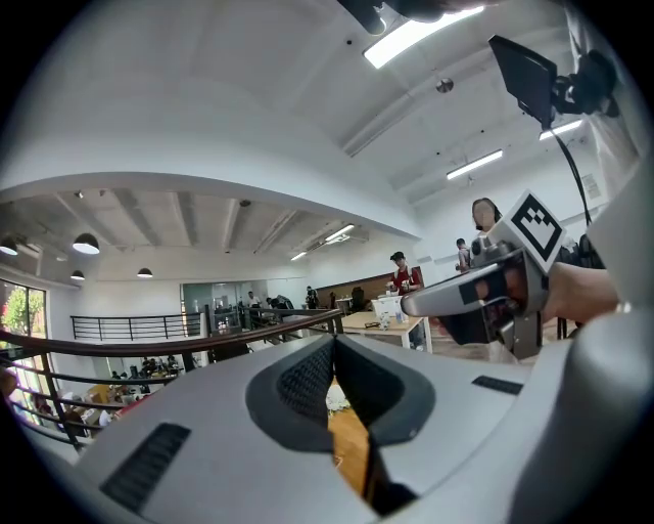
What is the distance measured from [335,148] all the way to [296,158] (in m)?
0.968

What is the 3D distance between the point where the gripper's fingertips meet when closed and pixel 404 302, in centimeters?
8.5

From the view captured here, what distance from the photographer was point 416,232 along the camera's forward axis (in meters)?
3.637

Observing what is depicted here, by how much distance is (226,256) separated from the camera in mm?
5057

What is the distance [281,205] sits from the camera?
60.23 inches

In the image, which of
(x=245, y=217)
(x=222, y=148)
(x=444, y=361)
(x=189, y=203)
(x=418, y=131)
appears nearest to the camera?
(x=444, y=361)

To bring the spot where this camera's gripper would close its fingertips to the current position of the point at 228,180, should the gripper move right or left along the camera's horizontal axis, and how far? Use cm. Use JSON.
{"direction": "left", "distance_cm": 83.1}

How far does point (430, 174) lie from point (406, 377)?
4.213m

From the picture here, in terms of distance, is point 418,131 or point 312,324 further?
point 418,131

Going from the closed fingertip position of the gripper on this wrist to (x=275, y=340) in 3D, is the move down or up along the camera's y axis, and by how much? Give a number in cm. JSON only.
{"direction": "down", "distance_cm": 164.0}

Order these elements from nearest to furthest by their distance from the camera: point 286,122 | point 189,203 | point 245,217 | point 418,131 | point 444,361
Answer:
1. point 444,361
2. point 286,122
3. point 418,131
4. point 189,203
5. point 245,217

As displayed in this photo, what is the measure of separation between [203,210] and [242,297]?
3273 millimetres

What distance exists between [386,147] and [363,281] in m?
4.135

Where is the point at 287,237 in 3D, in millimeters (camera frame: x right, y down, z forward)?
(-1471, -825, 5283)

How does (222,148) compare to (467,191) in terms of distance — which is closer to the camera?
(222,148)

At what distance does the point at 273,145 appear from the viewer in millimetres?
1433

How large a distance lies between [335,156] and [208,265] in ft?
17.356

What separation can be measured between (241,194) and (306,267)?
4.855 m

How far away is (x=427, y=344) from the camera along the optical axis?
1.664m

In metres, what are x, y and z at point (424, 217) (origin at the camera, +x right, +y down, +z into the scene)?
(2.672, -1.239, 3.875)

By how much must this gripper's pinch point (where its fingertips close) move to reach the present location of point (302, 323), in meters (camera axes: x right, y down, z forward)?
(-0.229, 0.466, 1.112)

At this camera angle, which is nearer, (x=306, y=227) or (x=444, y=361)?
(x=444, y=361)

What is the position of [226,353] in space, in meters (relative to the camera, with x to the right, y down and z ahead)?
(-2.654, 2.372, 3.197)

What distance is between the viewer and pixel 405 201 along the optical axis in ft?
12.013

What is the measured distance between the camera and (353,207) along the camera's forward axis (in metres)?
2.045

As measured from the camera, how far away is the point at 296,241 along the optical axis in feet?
18.606

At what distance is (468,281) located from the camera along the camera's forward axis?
0.357 ft
